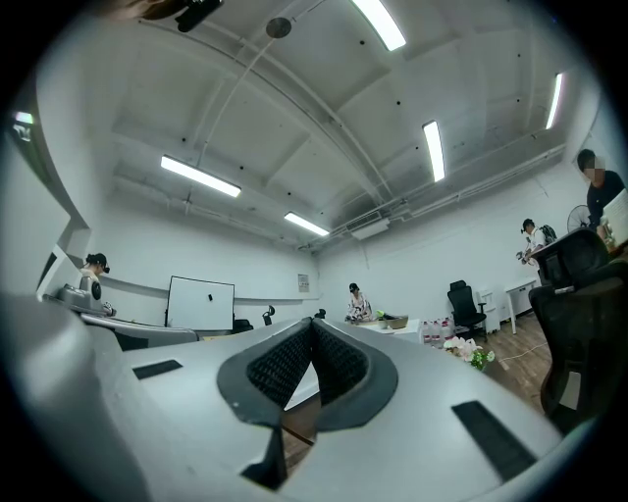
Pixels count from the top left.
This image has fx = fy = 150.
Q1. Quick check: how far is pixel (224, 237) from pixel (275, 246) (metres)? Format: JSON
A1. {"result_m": 1.42}

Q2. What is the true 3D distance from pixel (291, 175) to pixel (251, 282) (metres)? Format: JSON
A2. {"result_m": 2.52}

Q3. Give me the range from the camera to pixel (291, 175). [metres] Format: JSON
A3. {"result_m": 2.67}

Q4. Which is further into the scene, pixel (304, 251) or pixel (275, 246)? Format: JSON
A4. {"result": "pixel (304, 251)"}

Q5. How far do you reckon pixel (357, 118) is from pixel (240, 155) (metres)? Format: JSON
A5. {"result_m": 1.96}

